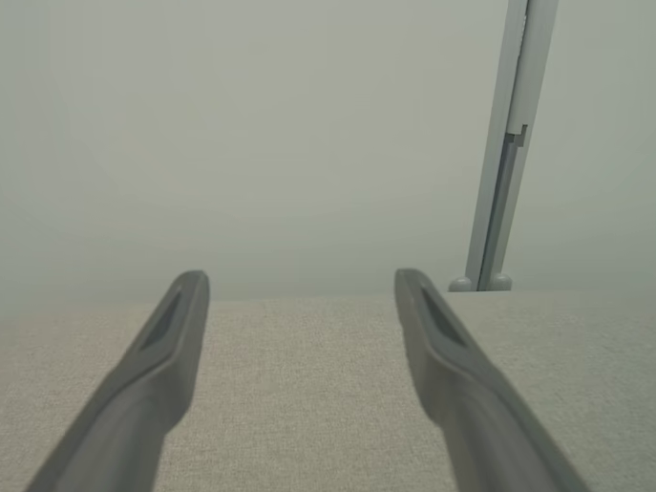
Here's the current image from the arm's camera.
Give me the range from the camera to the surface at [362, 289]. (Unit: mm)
816

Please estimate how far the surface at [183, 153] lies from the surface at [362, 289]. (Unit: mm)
371

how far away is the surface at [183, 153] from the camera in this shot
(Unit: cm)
68.9

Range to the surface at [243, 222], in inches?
29.2

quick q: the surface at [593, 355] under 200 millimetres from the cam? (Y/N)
N

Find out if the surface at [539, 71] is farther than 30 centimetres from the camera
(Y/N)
Y

